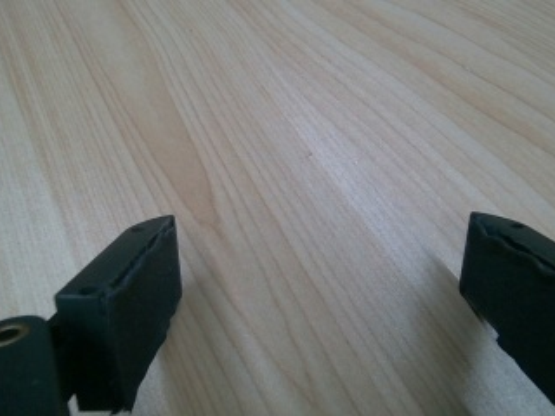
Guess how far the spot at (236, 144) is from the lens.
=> 12.7 cm from the camera.
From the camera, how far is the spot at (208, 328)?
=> Looks like 9.8 cm.
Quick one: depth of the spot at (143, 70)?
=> 14.6 cm or so.
